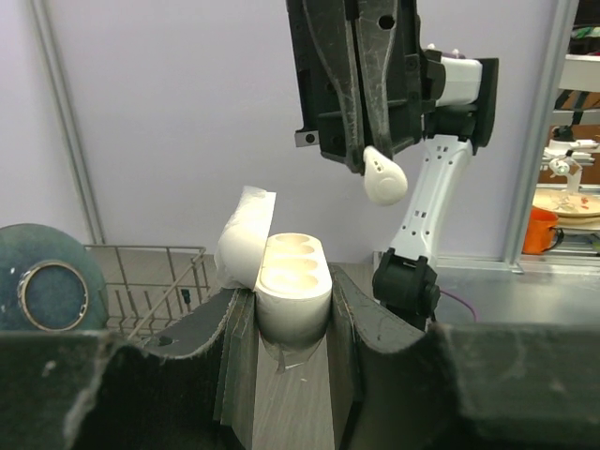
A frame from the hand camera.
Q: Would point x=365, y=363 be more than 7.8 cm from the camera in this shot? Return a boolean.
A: false
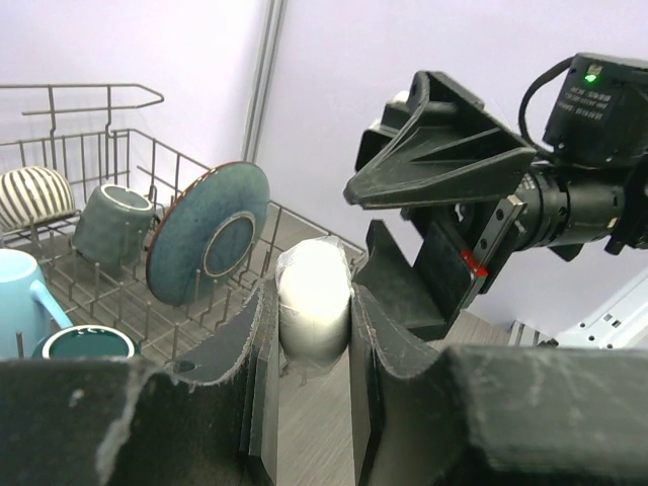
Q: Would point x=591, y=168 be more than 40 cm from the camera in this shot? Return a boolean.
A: false
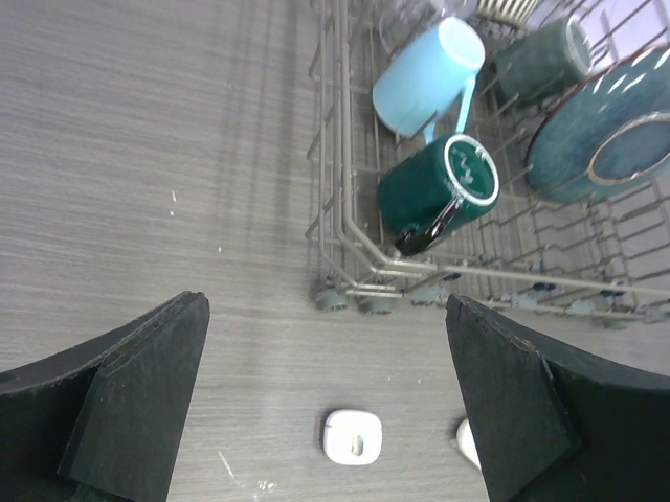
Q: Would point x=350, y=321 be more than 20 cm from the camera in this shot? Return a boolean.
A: true
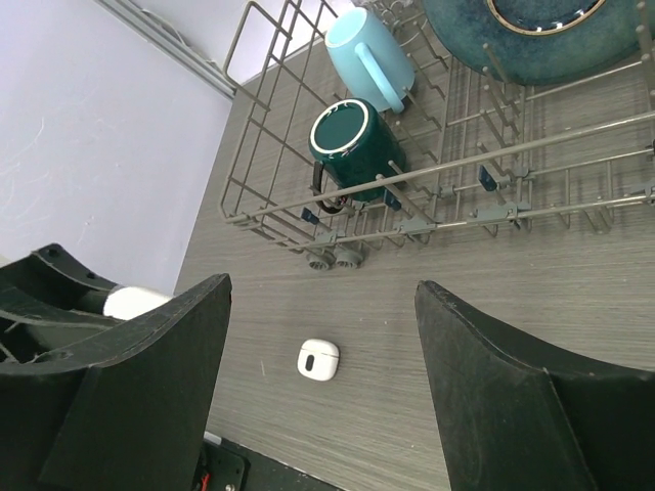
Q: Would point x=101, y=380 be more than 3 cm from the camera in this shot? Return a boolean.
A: true
